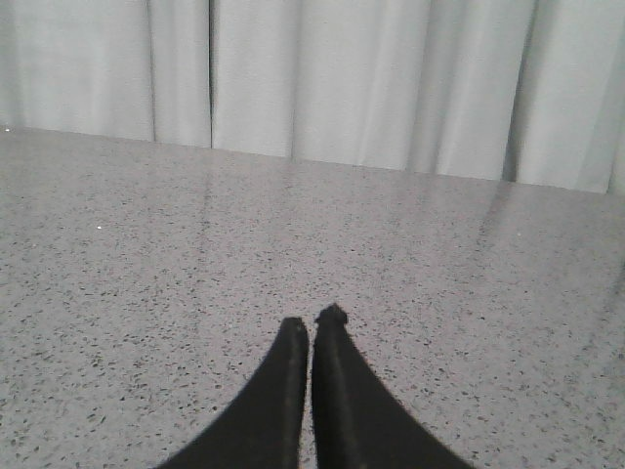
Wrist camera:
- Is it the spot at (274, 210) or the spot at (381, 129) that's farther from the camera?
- The spot at (381, 129), it's more distant.
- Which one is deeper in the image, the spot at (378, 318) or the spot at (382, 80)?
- The spot at (382, 80), it's more distant.
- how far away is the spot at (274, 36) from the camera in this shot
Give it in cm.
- 58.6cm.
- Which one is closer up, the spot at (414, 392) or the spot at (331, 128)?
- The spot at (414, 392) is closer to the camera.
